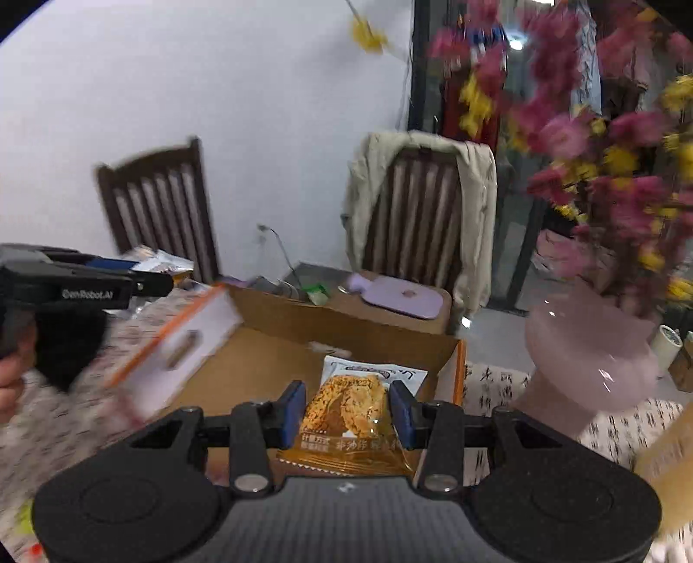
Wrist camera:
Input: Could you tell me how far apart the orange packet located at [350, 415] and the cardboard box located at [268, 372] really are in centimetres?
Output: Roughly 29 centimeters in a straight line.
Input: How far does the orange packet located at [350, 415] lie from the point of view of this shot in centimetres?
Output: 13 centimeters, roughly.
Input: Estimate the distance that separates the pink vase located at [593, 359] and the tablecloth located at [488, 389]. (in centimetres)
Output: It's about 19 centimeters.
